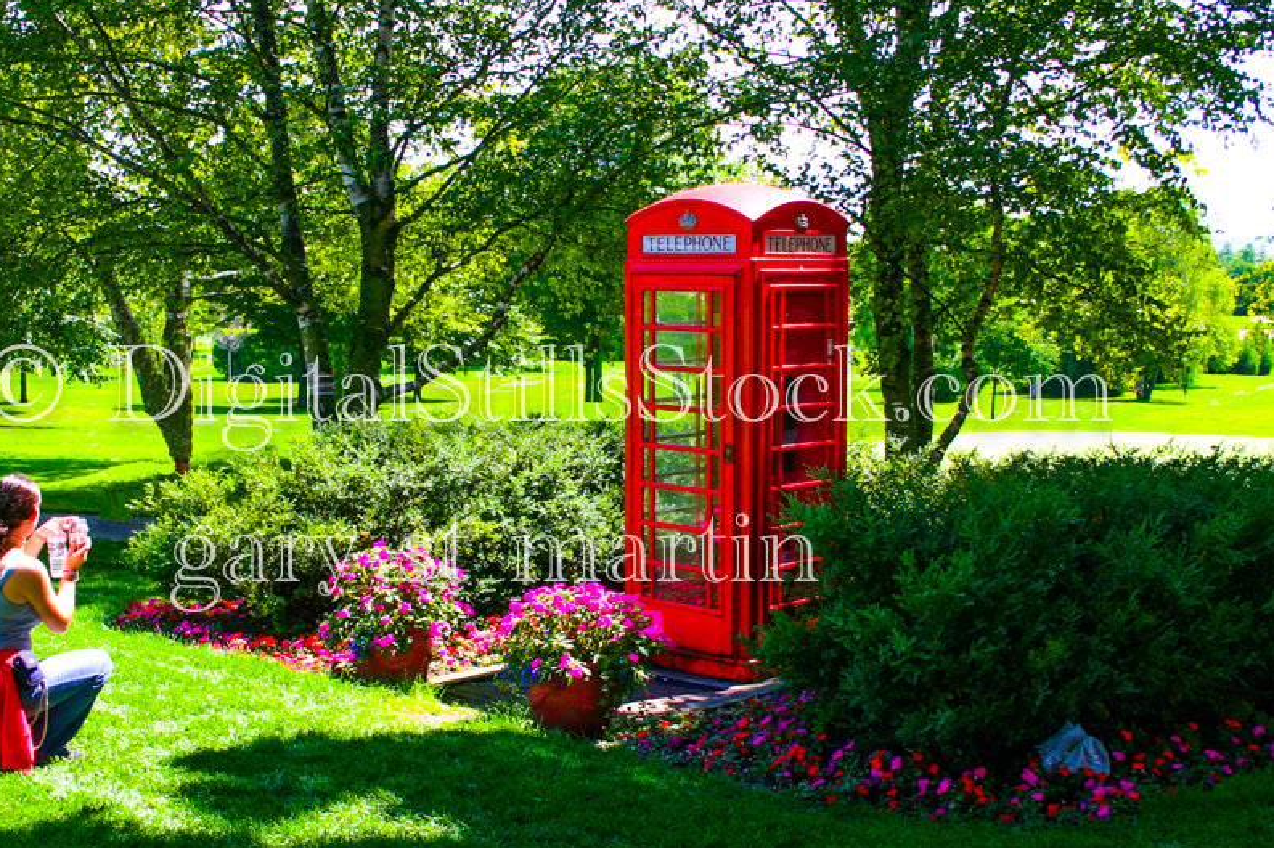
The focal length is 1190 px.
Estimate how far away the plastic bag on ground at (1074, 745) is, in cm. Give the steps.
Edges: (1038, 750), (1107, 750)
True span ≈ 35.1 cm
Apparent span = 1107 - 1038 = 69 px
Distance = focal length · true span / apparent span = 1190 · 35.1 / 69 = 605.3 cm
